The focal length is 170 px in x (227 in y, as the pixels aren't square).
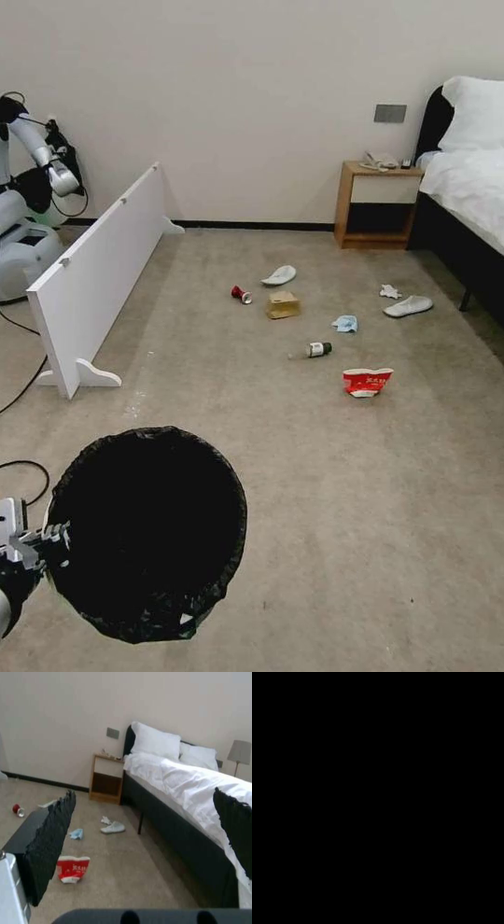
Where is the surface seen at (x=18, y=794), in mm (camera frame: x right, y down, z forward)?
(-1089, -25, 1764)

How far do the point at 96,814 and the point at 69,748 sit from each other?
94.4cm

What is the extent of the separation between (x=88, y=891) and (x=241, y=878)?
671 mm

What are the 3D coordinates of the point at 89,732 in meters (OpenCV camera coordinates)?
(-0.501, -0.669, 2.348)

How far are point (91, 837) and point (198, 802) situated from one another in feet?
2.791

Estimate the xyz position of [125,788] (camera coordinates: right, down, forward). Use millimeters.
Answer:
(1, -96, 2278)

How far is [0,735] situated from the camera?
6.964 feet

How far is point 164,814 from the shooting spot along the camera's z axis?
4.033 feet

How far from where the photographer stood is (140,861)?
120.5 centimetres

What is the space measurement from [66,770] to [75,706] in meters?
0.646

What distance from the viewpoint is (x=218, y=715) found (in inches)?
106.23

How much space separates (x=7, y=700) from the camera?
6.810ft

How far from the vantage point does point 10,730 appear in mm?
2136

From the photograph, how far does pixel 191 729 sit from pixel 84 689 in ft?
5.390

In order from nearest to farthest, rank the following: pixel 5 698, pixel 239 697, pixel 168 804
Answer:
pixel 168 804
pixel 5 698
pixel 239 697

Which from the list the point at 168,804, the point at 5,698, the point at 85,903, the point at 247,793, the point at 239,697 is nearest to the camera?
the point at 247,793

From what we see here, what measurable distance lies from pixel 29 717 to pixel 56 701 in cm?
36.1

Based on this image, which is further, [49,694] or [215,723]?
[215,723]

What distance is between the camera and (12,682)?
6.738ft

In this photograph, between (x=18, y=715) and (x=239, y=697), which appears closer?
(x=18, y=715)

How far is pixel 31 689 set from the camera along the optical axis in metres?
2.110

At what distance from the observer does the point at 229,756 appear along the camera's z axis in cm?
264.6

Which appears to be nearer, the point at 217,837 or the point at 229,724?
the point at 217,837
